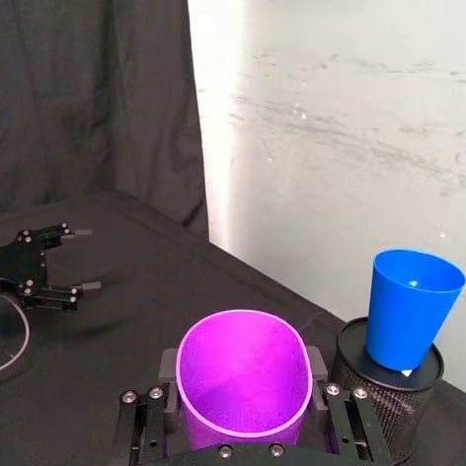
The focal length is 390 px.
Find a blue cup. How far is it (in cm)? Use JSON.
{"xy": [423, 303], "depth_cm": 26.7}
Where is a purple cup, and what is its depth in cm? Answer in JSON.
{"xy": [243, 362], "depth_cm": 17.0}
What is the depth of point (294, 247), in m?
0.927
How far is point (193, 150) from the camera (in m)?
0.941
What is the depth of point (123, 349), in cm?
45.2
